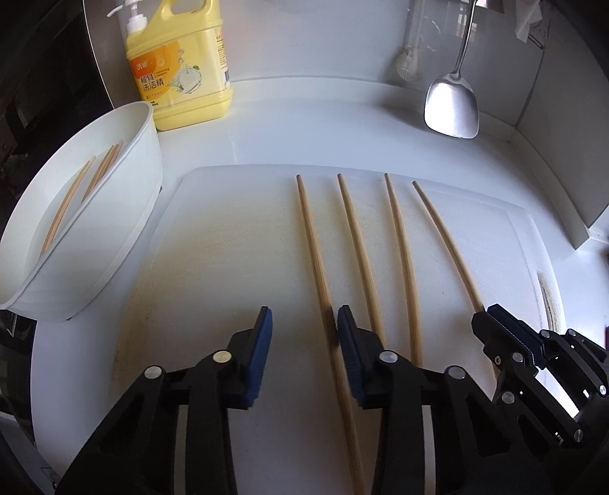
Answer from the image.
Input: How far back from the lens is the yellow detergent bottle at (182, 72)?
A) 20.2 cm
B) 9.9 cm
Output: A) 20.2 cm
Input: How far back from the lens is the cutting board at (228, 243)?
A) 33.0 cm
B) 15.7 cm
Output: B) 15.7 cm
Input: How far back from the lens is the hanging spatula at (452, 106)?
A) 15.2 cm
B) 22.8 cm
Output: B) 22.8 cm
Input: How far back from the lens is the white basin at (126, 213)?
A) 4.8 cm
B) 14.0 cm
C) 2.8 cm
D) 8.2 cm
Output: B) 14.0 cm
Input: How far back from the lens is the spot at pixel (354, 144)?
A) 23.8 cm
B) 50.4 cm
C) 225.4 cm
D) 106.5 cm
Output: A) 23.8 cm
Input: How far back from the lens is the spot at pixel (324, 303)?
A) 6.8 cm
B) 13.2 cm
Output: B) 13.2 cm
